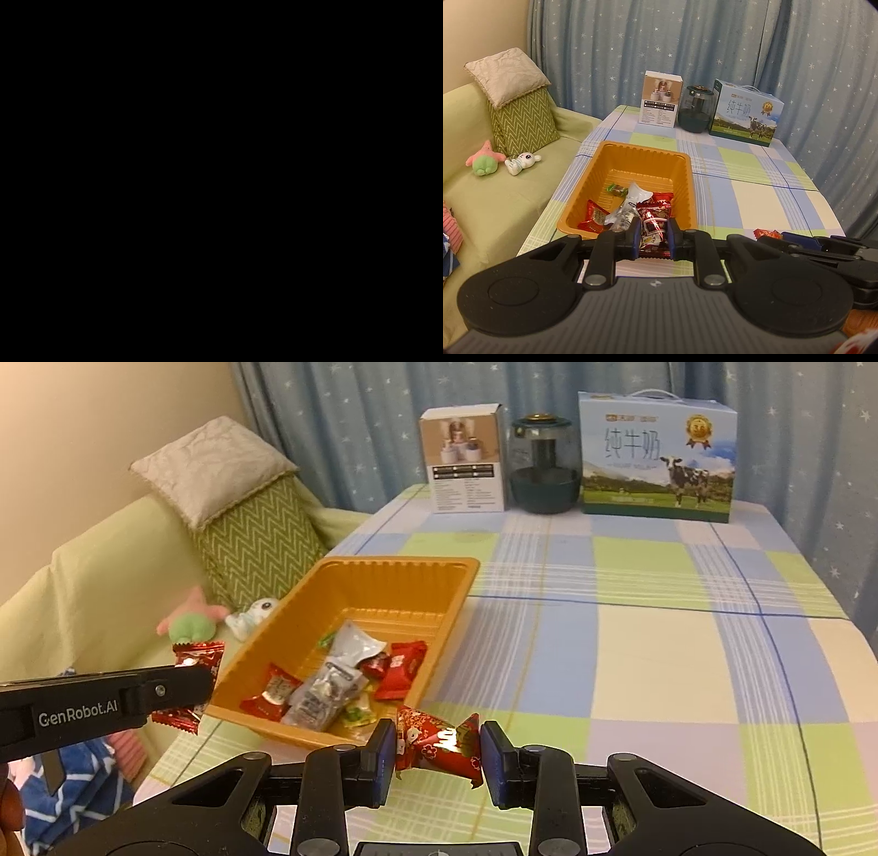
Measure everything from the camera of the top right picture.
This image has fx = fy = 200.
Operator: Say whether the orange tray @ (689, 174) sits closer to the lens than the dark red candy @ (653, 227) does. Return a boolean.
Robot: False
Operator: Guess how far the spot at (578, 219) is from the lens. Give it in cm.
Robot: 31.7 cm.
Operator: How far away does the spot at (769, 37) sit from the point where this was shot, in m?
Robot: 0.635 m.
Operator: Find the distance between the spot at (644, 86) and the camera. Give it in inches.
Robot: 26.2 in.
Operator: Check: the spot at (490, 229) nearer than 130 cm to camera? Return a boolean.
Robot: True
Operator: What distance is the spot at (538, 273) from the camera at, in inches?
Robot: 2.2 in.
